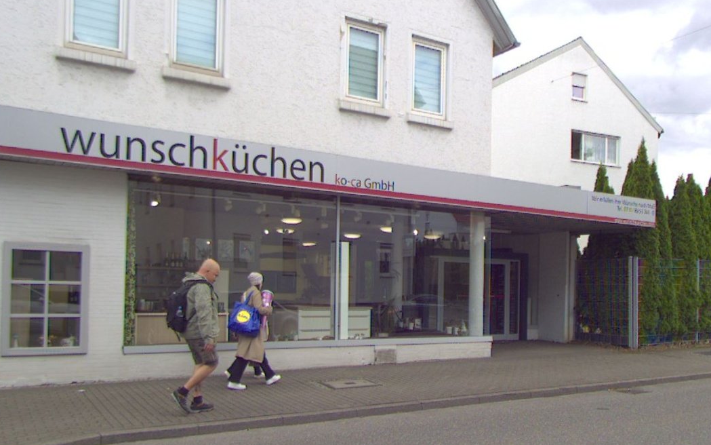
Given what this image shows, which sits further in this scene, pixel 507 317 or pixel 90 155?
pixel 507 317

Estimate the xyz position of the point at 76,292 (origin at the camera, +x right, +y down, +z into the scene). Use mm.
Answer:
(-3910, 946, 9505)

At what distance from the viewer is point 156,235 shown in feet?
45.7

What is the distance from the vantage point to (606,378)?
10643mm

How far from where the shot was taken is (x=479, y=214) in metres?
13.5

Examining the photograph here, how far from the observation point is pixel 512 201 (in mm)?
13154

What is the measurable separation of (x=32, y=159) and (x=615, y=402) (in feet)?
28.4

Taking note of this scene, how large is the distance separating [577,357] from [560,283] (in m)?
4.73

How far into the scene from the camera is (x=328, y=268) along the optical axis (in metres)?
12.1

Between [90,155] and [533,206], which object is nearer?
[90,155]

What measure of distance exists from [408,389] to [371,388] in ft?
1.73

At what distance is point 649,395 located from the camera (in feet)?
30.5

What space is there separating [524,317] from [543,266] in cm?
152

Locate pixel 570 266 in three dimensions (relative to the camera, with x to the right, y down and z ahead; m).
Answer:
(5.71, 1.13, 17.44)

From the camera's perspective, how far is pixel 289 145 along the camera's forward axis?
35.6ft

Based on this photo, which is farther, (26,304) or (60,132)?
(26,304)

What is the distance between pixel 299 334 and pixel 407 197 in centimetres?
330

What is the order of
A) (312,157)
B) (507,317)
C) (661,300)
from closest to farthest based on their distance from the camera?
(312,157), (661,300), (507,317)

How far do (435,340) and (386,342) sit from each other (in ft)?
3.70

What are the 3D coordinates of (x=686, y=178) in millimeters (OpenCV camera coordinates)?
(8856, -1122, 17560)

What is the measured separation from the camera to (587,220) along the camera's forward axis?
1581 centimetres

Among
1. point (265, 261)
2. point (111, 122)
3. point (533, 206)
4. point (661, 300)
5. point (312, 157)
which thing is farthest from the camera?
point (265, 261)

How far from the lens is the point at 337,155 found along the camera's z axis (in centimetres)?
1129
